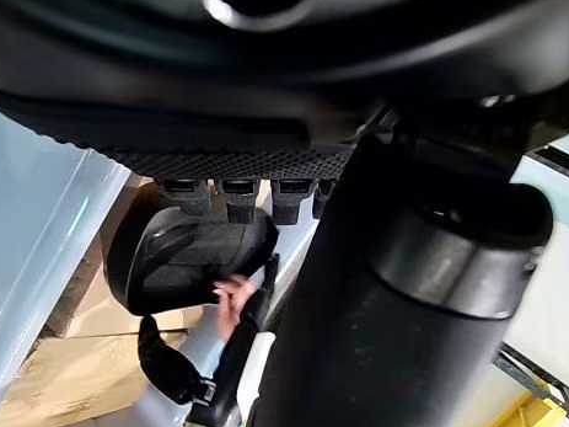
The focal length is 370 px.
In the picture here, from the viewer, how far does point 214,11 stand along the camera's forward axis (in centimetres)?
4.6

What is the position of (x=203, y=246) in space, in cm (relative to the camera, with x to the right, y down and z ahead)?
(-10.4, 4.4, 47.0)

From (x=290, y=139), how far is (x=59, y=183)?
0.26m

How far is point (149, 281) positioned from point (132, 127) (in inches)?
16.13

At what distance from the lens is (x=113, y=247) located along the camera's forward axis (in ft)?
1.19

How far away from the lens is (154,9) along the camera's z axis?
0.149 ft

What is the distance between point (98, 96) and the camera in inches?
2.16

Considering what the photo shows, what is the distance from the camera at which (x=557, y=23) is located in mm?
44

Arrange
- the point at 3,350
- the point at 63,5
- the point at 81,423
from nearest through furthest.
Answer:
the point at 63,5, the point at 3,350, the point at 81,423

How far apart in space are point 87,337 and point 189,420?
15.7 centimetres

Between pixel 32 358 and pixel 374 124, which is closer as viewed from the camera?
pixel 374 124

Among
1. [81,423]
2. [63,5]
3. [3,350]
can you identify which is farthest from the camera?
[81,423]

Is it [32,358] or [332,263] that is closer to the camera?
[332,263]

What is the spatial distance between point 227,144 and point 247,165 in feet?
0.08

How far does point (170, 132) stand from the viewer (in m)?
0.06

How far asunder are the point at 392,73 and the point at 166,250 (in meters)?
0.42

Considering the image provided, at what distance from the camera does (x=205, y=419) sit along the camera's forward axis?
0.42 m

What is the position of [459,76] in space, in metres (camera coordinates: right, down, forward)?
(0.022, -0.017, 0.050)

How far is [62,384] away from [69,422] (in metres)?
0.12

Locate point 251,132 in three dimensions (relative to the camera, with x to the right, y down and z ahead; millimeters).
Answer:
(-6, -13, 63)

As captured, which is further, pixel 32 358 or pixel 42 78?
pixel 32 358

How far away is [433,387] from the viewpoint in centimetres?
6.0

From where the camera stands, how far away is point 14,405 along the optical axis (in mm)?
403
